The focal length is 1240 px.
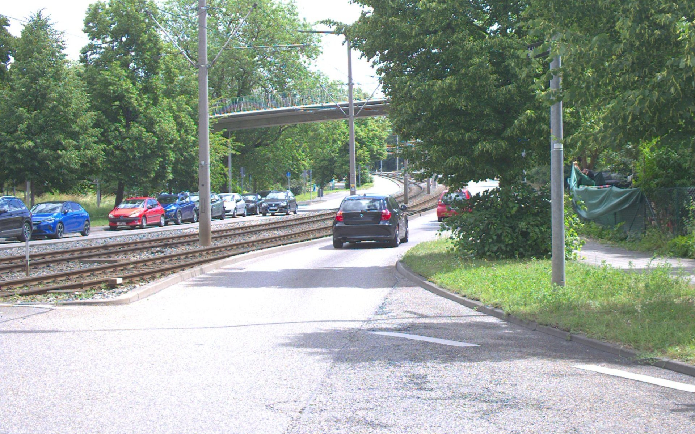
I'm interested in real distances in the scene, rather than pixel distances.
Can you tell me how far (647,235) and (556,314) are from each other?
13.0 metres

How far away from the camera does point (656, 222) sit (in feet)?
85.0

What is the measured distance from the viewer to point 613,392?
9.50 meters

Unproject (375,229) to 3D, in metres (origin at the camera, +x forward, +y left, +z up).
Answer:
(31.27, -0.77, -0.42)

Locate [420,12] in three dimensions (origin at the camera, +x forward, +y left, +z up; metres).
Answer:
(21.90, -1.33, 3.50)

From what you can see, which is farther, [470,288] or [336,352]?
[470,288]

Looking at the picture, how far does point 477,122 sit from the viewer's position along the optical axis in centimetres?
2190

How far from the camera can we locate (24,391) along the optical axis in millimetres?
9499

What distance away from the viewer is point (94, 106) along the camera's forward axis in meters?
55.3

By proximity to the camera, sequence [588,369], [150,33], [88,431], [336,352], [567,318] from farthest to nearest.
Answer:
[150,33], [567,318], [336,352], [588,369], [88,431]

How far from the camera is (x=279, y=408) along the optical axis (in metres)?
8.80

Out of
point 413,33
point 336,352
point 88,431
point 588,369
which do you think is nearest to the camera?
point 88,431

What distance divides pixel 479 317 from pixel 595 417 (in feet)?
22.3

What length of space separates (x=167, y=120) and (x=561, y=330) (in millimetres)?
53819

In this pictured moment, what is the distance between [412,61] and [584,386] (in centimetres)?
1437

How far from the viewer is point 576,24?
14.0 metres

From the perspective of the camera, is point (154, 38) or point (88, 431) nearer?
point (88, 431)

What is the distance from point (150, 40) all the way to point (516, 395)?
57.7 metres

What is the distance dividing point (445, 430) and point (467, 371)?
2416 mm

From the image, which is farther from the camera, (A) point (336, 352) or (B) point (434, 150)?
(B) point (434, 150)

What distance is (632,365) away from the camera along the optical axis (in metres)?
10.9

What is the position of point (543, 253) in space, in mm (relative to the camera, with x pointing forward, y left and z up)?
(21786, -3489, -710)

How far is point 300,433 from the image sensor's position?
795 cm
